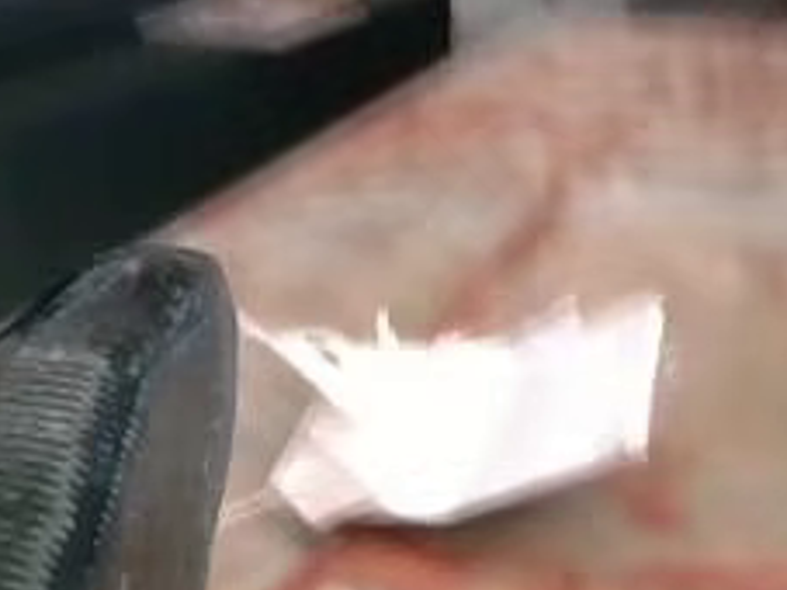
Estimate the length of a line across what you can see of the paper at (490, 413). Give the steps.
True size ≈ 9.8 cm
Opposite edges: (299, 425), (652, 404)
Size in the image = √((652 − 299)² + (425 − 404)²) = 354 px
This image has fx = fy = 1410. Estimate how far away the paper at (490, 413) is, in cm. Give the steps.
Distance from the camera = focal length × true size ÷ size in the image = 1410 × 9.8 ÷ 354 = 39.0 cm
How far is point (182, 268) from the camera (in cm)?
9.2
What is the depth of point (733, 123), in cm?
77.6
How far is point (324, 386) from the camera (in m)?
0.410
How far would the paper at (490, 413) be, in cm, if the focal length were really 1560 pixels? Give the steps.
Distance from the camera = focal length × true size ÷ size in the image = 1560 × 9.8 ÷ 354 = 43.2 cm
